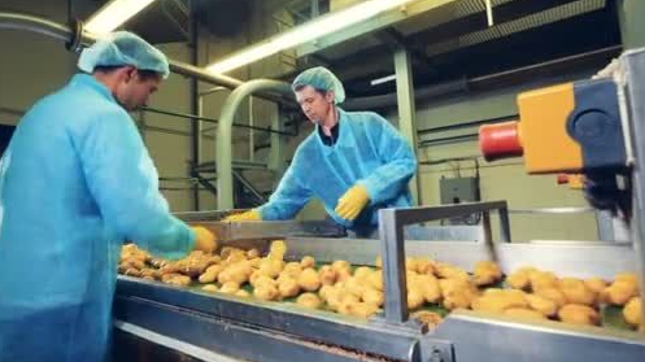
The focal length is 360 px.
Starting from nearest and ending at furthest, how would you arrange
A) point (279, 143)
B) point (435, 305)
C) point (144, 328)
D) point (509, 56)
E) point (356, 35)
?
1. point (435, 305)
2. point (144, 328)
3. point (356, 35)
4. point (509, 56)
5. point (279, 143)

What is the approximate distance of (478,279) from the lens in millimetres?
1017

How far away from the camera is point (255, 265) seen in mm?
1339

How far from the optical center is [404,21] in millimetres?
3120

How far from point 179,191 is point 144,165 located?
425cm

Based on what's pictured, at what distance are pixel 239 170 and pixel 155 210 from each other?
423cm

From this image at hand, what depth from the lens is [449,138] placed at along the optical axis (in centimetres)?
454

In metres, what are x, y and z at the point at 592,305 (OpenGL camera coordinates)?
(0.57, -0.26, -0.79)

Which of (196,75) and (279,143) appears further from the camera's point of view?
(279,143)

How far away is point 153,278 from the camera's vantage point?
1.30 metres

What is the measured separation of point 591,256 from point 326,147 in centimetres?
143

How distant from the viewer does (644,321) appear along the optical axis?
0.44 m

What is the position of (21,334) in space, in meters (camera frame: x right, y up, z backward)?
(-0.86, -0.43, -0.99)

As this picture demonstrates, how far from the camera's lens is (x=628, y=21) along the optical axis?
1.36m

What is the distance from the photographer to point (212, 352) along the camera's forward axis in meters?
0.88

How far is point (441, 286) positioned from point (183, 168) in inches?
190

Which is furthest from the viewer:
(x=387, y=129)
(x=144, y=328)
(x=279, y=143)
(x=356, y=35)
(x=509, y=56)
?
(x=279, y=143)

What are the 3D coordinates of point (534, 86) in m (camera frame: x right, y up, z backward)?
(2.27, 1.03, -3.97)

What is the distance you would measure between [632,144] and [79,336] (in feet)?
4.39

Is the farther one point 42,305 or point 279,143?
point 279,143

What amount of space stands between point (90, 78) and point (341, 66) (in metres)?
3.25

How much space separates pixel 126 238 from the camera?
112 cm
